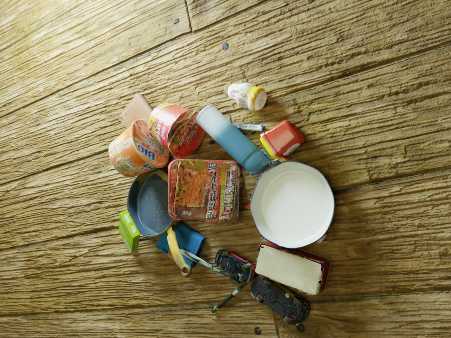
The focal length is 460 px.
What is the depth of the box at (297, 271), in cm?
109.9
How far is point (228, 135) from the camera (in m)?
1.136
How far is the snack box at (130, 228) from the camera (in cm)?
134.5
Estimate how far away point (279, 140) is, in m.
1.056
